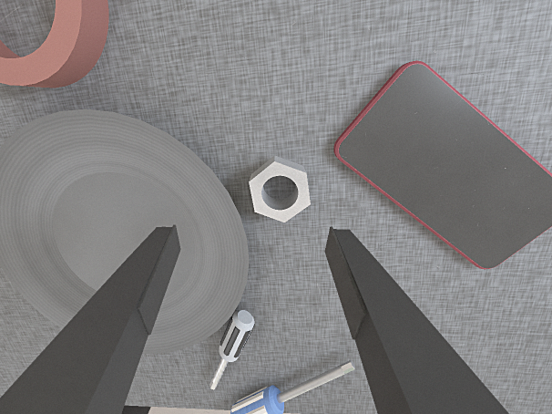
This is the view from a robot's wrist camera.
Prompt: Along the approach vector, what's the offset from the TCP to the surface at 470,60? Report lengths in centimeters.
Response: ~9.5 centimeters.

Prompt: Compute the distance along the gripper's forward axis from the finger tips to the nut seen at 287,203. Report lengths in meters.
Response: ~0.070 meters.

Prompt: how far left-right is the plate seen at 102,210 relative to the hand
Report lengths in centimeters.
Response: Left 12.5 centimeters.

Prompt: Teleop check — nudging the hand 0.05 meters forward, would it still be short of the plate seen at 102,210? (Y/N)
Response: Y.

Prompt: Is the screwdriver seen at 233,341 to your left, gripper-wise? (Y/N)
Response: Y.

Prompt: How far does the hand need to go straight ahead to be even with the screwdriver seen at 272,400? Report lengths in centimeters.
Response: ~1.9 centimeters.

